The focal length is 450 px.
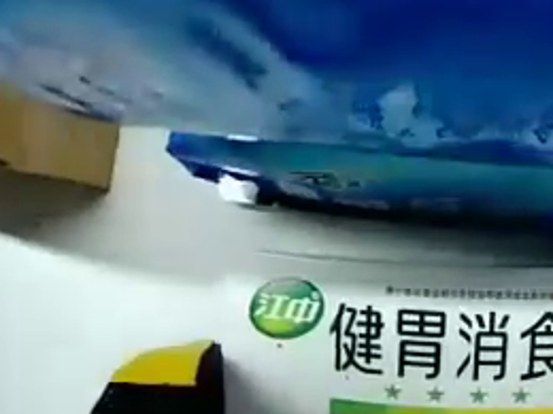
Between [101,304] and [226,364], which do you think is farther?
[101,304]

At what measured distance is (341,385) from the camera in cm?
9.5

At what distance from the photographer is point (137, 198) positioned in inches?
6.31

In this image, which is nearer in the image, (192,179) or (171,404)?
(171,404)

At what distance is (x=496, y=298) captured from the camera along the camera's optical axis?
0.294 feet

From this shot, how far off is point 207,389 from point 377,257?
2.43 inches

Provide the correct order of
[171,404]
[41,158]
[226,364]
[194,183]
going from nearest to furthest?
[171,404]
[226,364]
[41,158]
[194,183]

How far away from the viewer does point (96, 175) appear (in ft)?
0.514

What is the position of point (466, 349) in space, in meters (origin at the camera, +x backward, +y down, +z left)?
(-0.087, 0.032, -0.039)

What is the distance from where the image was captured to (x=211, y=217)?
0.485 feet

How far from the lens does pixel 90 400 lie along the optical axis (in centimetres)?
16.8

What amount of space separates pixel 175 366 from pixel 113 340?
7.6cm

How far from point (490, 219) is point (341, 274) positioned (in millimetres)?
43

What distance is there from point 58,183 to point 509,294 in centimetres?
17.4

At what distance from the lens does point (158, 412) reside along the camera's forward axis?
0.084 metres

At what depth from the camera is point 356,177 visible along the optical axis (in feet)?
0.283

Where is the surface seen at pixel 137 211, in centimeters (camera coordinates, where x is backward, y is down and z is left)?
(-16.0, 0.3, 5.2)

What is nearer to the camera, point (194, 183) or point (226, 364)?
point (226, 364)

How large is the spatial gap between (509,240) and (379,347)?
51 mm

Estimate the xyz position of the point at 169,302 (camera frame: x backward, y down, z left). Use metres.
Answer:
(-0.153, 0.033, 0.039)

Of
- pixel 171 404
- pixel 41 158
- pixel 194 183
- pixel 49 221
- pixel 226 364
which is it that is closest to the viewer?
pixel 171 404

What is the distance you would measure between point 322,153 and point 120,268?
0.113 metres

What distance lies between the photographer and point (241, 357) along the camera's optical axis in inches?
4.25
